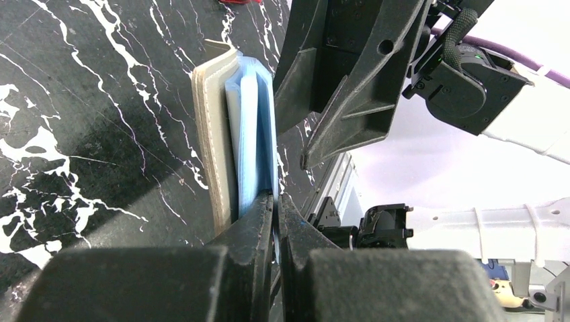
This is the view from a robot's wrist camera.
Query: Identify the one closer to the camera: pixel x=200, y=168 or pixel x=46, y=180.
Result: pixel x=46, y=180
Query: Is pixel x=347, y=215 less than 12 in from the camera? Return a boolean.
Result: false
Query: What's the camera's distance to pixel x=271, y=208, in inches?
Result: 5
Query: Which is closer: pixel x=313, y=117, pixel x=497, y=57?
Result: pixel x=497, y=57
Query: I need to know if pixel x=478, y=142 is closer than 10 in to the camera. Return a boolean.
Result: false
